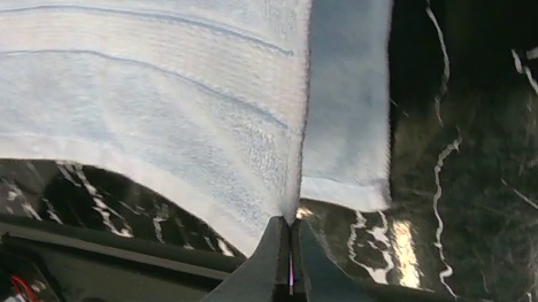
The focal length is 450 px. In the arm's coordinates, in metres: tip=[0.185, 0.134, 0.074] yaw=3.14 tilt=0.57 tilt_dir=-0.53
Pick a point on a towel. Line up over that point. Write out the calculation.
Towel: at (346, 136)
Spot straight below the gripper: (365, 139)
Offset right in the picture ≈ -0.009 m
Offset up in the picture ≈ 0.000 m
Picture right, in the arm's axes = (cos(yaw), sin(yaw)) = (cos(3.14), sin(3.14)) = (-1.000, 0.002)
Picture up, in the arm's axes = (-sin(yaw), cos(yaw)) = (-0.002, -1.000)
Move = offset right × picture right + offset up × picture up = -0.009 × (-1.000, 0.002) + 0.000 × (-0.002, -1.000) = (0.009, 0.000) m
Goal = tip + move = (0.185, 0.134) + (0.009, 0.000) = (0.194, 0.134) m
Distance to move = √(0.009² + 0.000²) = 0.009 m
Lined up to begin with (within 0.02 m)? 0.009 < 0.02, so yes
